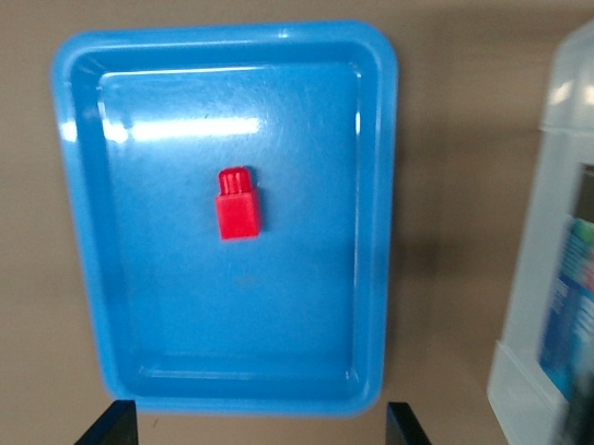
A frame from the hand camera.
Pick the nearer of the blue tray near 88,272 and the box near 592,164. Reply in plain English. -> I'd say the box.
the blue tray near 88,272, width
I need it in inches. Roughly is fine. Reply in plain English. -> The blue tray near 88,272: about 10 in.
0.5 in of clearance, enough for the red block near 236,206? Yes or no? -> No
